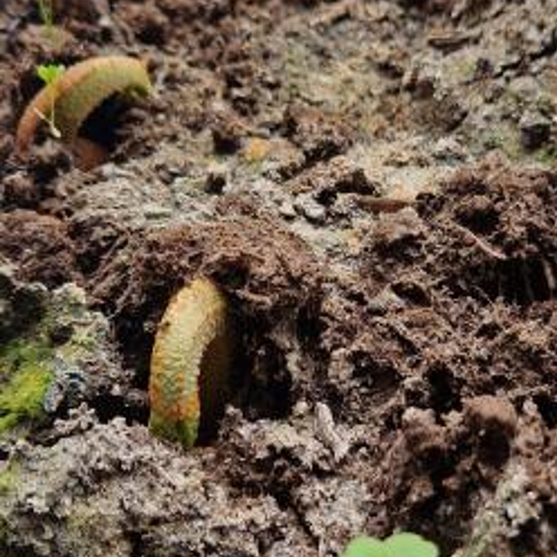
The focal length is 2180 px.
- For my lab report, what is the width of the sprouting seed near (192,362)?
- 1.6 cm.
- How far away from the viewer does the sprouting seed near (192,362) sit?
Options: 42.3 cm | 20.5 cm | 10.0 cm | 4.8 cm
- 42.3 cm
